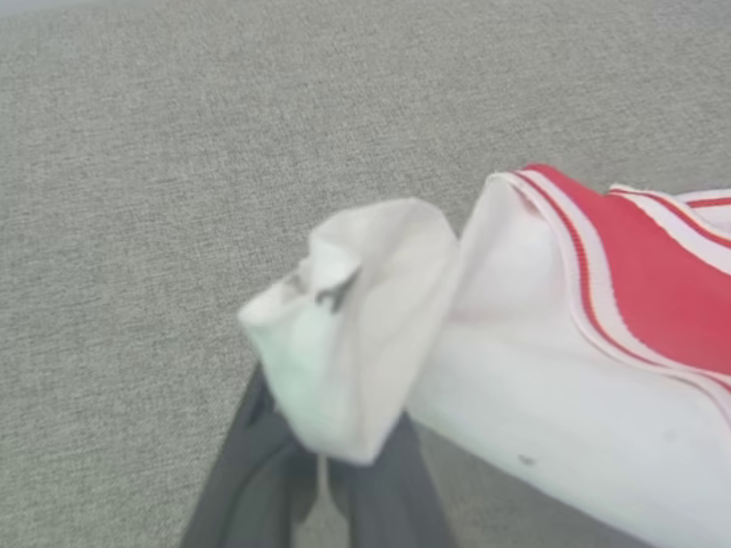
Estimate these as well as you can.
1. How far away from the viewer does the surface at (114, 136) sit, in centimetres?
25.2 centimetres.
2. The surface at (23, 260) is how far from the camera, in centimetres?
I'd say 21.5 centimetres.
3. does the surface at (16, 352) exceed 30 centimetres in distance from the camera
No.
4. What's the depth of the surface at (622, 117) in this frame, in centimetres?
The depth is 26.9 centimetres.
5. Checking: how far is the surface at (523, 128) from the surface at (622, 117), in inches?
I get 1.7 inches.
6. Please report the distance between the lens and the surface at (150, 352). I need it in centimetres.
Depth: 19.8 centimetres.
